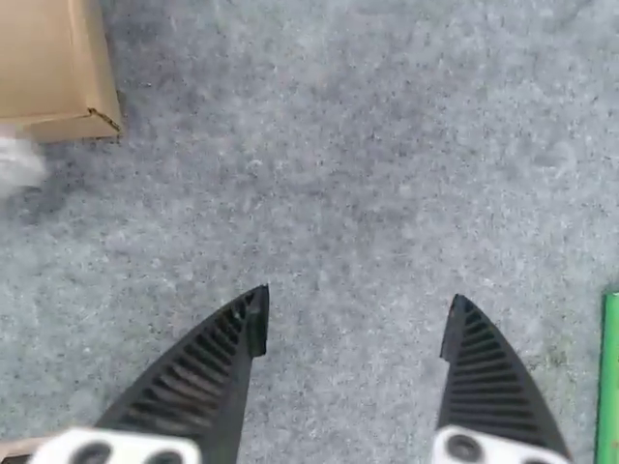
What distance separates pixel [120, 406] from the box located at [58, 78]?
Approx. 18 cm

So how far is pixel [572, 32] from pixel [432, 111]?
Approx. 11 cm

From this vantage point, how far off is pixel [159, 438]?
Approx. 8 cm

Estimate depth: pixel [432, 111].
Approx. 25 cm

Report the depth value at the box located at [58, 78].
Approx. 21 cm

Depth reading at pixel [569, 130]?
Approx. 27 cm

